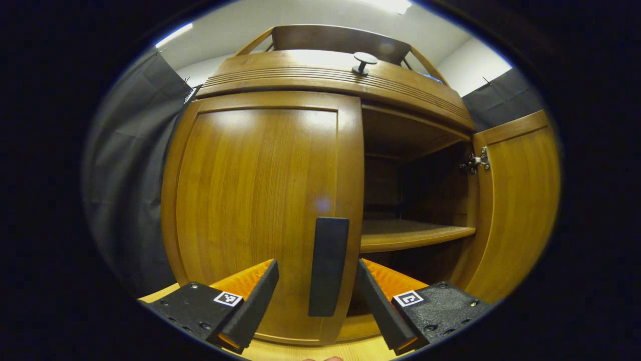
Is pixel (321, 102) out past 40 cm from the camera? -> no
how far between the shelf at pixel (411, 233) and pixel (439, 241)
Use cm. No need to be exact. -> 6 cm
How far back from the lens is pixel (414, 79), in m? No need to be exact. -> 0.21 m
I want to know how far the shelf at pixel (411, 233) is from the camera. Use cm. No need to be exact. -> 24 cm
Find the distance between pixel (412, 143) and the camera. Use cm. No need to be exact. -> 34 cm
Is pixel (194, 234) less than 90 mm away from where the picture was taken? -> no
